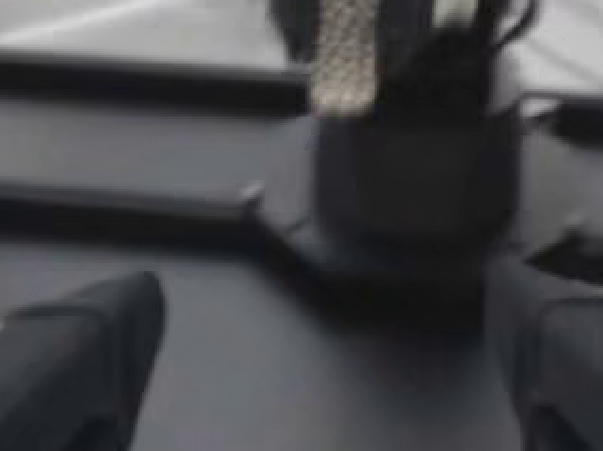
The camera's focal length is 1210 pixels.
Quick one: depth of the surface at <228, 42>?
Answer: The surface at <228, 42> sits about 0.918m away.
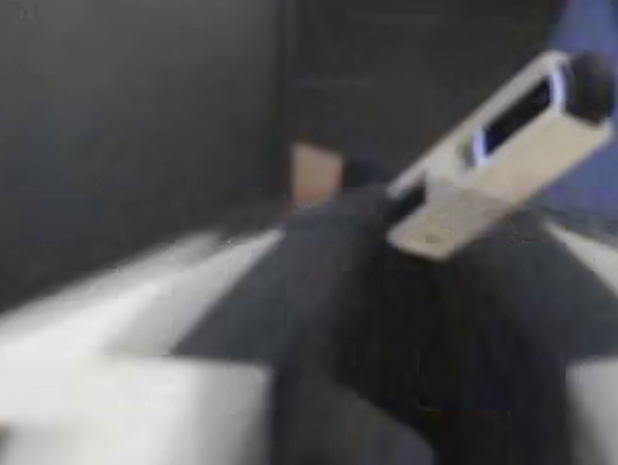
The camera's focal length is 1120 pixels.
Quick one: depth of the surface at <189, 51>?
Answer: The surface at <189, 51> sits about 0.662m away.
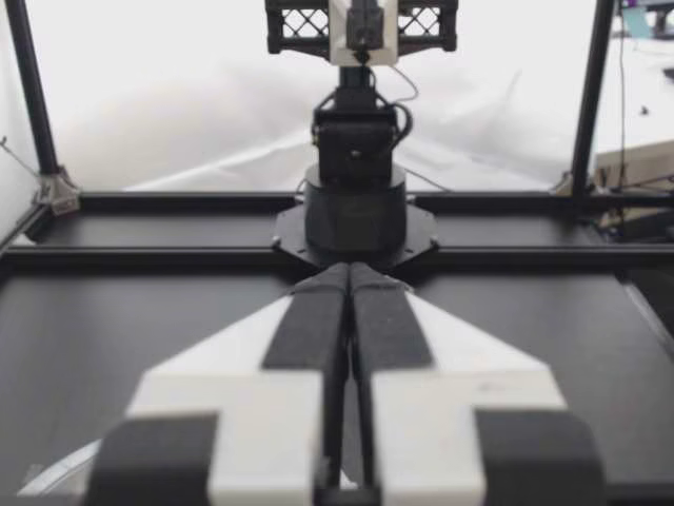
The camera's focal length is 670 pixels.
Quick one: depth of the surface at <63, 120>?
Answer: The surface at <63, 120> sits about 0.961m away.
